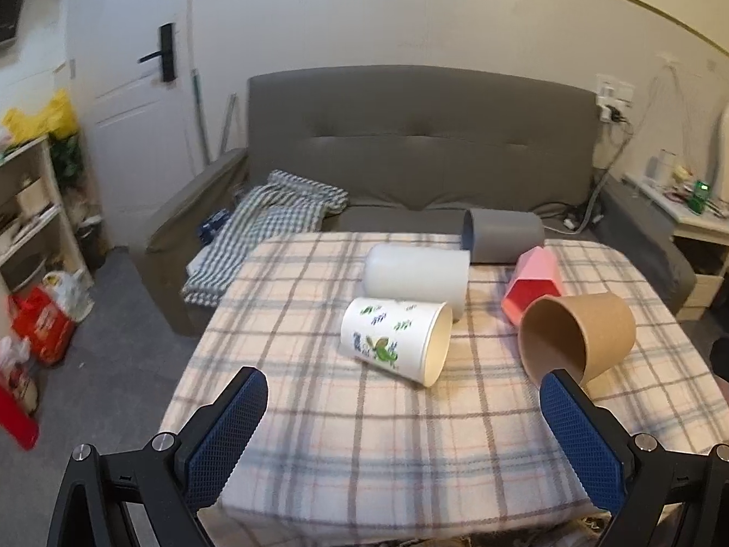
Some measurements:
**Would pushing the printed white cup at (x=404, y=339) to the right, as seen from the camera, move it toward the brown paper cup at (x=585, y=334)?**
Yes.

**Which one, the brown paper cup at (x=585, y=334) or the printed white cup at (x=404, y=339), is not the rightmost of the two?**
The printed white cup.

